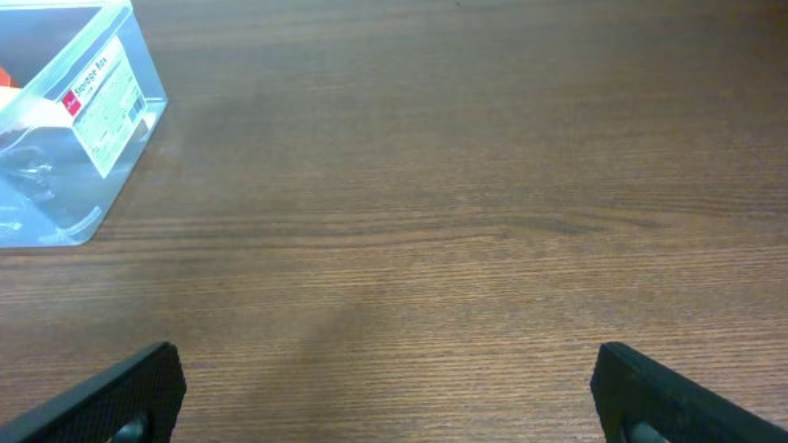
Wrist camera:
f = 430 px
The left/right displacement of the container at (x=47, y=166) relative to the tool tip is 18.9 cm left.
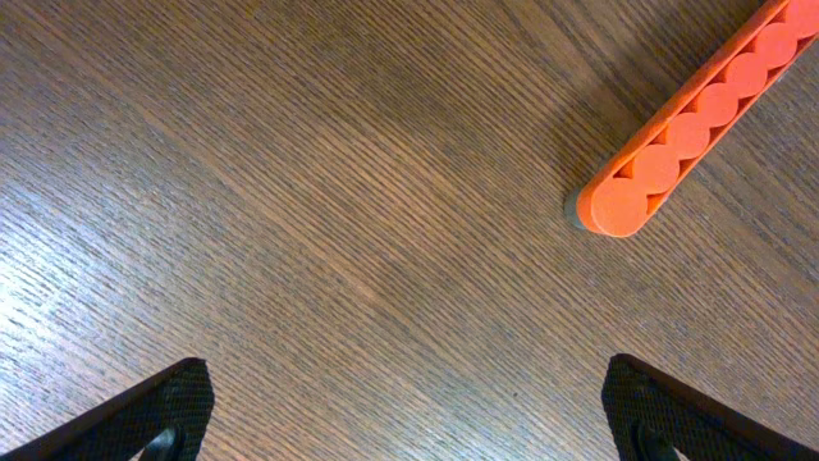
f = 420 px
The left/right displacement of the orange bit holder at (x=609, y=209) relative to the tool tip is 6.1 cm right.
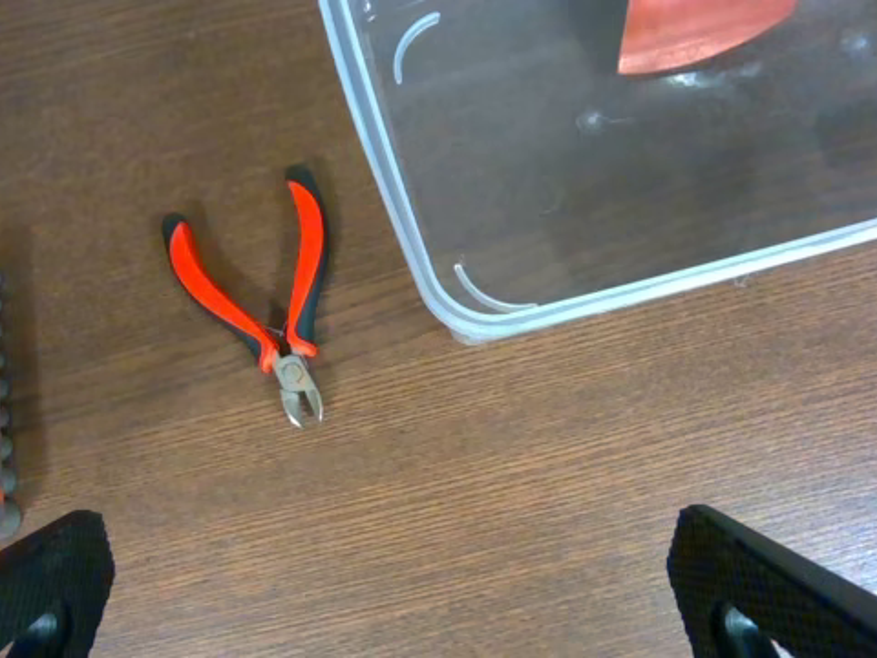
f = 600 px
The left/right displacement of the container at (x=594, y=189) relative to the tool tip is 8.6 cm right.
